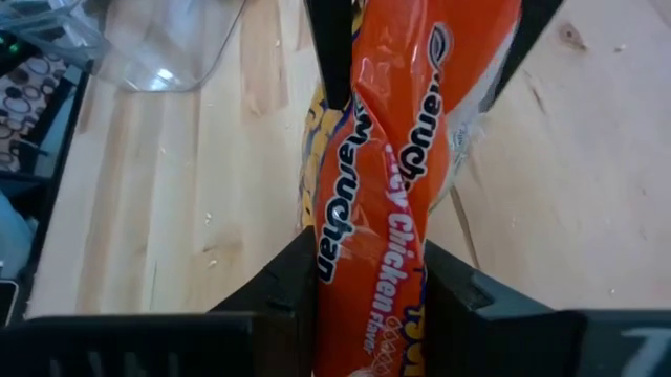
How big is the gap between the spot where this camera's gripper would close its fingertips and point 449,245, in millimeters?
73

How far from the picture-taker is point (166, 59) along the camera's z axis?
0.351 metres

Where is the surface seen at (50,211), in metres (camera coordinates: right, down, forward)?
(-0.279, 0.022, 0.335)

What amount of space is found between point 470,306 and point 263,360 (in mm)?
42

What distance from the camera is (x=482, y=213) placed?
0.164m

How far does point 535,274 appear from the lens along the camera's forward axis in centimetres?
14.5

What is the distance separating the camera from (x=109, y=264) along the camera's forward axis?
0.269 m

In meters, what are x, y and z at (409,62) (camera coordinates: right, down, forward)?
(0.015, -0.025, 0.068)

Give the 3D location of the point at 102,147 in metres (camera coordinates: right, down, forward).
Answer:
(-0.232, -0.042, 0.342)

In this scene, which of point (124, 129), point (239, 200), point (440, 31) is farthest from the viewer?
point (124, 129)

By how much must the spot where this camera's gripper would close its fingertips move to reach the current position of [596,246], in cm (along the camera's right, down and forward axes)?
(9.9, 0.6, 3.1)

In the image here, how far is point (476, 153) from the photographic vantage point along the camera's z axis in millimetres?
177

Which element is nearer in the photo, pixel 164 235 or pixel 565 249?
pixel 565 249

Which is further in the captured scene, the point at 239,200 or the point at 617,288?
the point at 239,200

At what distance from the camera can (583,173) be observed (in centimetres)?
15.2

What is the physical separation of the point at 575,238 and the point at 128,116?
14.93 inches

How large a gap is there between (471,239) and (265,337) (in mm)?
148

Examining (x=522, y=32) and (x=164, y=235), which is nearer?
(x=522, y=32)

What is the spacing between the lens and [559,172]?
0.157m

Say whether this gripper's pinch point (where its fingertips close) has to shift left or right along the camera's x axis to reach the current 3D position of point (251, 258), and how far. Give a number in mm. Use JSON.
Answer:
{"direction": "left", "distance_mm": 61}

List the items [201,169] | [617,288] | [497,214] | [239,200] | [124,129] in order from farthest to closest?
1. [124,129]
2. [201,169]
3. [239,200]
4. [497,214]
5. [617,288]

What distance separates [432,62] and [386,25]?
12 millimetres

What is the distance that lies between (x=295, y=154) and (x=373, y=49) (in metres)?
0.164

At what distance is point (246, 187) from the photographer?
0.237 meters

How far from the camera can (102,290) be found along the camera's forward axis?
0.260m

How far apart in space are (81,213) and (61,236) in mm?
28

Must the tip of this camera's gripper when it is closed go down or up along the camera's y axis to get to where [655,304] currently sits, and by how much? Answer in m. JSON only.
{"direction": "down", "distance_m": 0.024}
